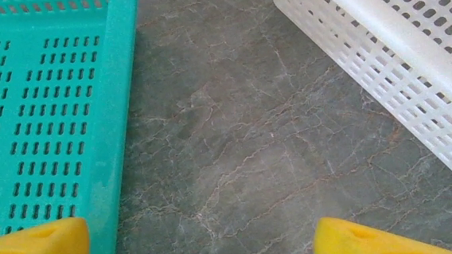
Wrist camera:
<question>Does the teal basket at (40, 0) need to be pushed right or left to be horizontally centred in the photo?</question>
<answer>Right</answer>
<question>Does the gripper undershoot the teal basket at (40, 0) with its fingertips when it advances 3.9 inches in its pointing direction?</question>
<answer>Yes</answer>
